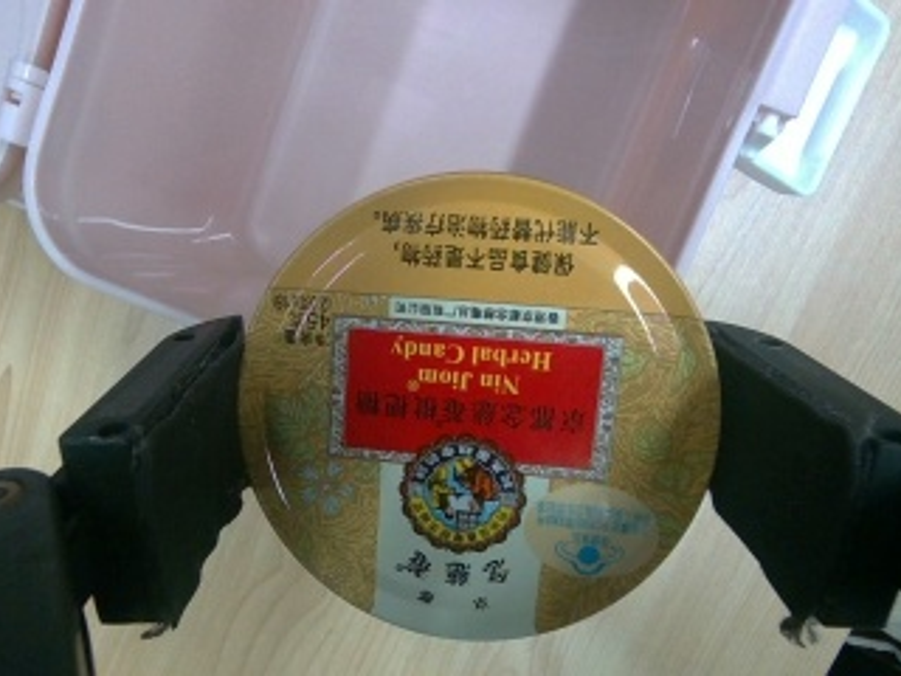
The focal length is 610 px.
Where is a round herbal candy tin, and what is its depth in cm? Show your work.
Location: (480, 381)
Edge pixels: (243, 407), (716, 407)
Size in the image = 716 - 243 = 473 px
Actual size: about 6.7 cm
Depth = focal length * actual size / size in the image = 610 * 6.7 / 473 = 8.6 cm
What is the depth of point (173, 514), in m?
0.07
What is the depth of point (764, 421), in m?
0.08
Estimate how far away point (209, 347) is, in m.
0.09
